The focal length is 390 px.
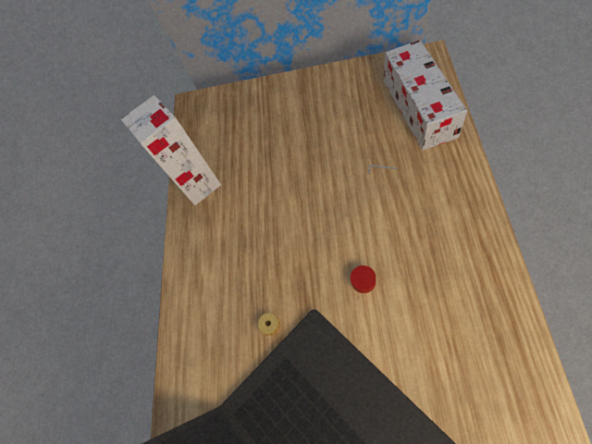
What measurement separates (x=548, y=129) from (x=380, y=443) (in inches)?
68.35

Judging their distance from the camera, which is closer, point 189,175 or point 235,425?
point 235,425

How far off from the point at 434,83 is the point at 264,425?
625mm

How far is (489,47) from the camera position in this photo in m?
1.998

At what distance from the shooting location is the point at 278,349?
60.6cm

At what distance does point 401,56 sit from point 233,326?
1.890 feet

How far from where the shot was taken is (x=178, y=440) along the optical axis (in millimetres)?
488

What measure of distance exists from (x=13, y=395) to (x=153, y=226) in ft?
2.976

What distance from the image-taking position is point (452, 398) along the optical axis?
547 mm

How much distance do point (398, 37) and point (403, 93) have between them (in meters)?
0.372

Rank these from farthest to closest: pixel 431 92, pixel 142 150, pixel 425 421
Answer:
pixel 142 150 > pixel 431 92 > pixel 425 421

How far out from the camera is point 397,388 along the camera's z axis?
0.555m

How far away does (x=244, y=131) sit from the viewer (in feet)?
2.689

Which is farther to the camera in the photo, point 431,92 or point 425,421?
point 431,92

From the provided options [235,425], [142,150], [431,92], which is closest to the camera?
[235,425]

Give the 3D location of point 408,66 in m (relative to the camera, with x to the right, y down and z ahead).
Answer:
(0.207, -0.287, 0.719)

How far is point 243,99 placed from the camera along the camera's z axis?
859mm

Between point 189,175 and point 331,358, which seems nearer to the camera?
point 331,358

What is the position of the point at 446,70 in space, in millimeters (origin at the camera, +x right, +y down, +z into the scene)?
(306, -308, 795)

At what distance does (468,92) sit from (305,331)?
173.0 cm

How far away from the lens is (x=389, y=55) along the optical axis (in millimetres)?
739

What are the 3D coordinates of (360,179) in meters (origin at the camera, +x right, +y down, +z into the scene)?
(0.119, -0.078, 0.722)

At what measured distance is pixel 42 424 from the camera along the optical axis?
1.581m
